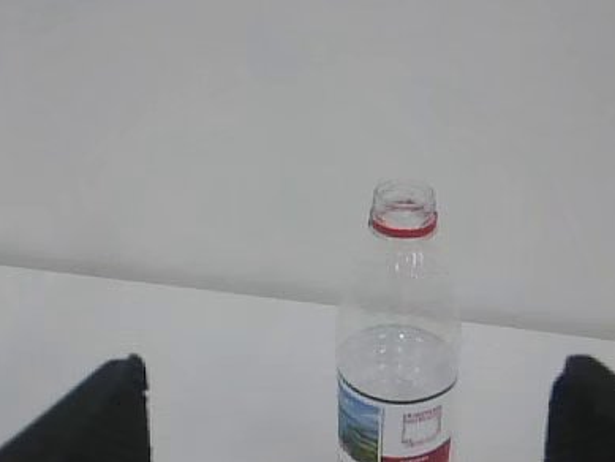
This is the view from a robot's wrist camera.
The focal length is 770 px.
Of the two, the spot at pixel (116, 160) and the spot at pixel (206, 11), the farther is the spot at pixel (116, 160).
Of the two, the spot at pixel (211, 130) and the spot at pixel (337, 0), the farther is the spot at pixel (211, 130).
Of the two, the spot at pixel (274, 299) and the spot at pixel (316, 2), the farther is the spot at pixel (274, 299).
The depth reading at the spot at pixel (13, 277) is 69.8 cm.
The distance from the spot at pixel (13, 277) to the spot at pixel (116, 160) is 14.4 cm.
